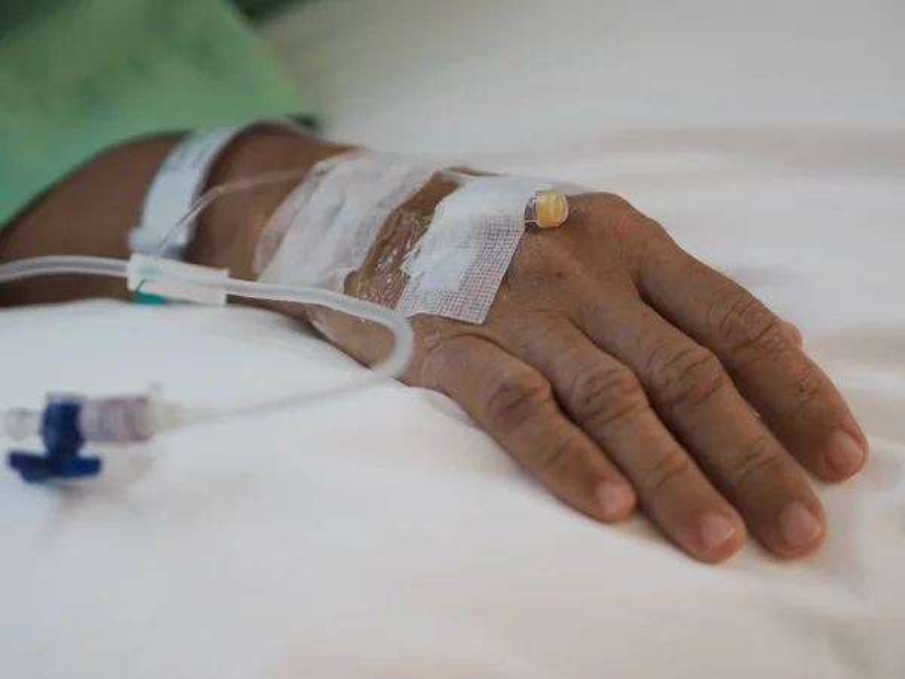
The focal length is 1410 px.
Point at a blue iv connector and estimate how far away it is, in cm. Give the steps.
Position in the image: (56, 447)
Opposite edges: (36, 482), (80, 403)
Span in the image = sqrt((80 - 36)**2 + (482 - 403)**2) = 90 px
Actual span ~ 2.8 cm
Depth = focal length * actual span / span in the image = 1410 * 2.8 / 90 = 43.9 cm
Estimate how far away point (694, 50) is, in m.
0.656
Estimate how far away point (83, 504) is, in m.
0.441
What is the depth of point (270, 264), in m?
0.607
